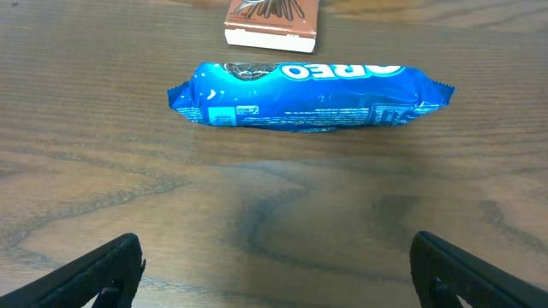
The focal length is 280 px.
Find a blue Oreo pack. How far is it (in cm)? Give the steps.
Location: (309, 94)
Edge pixels: (167, 93), (448, 101)
Size in pixels = √((448 − 167)² + (101 − 93)²) = 281 px
Real size ≈ 17.5 cm
Distance from the camera = focal length × real size ÷ size in pixels = 280 × 17.5 ÷ 281 = 17.4 cm
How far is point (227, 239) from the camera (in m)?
0.171
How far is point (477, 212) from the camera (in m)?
0.187
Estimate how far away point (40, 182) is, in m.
0.180
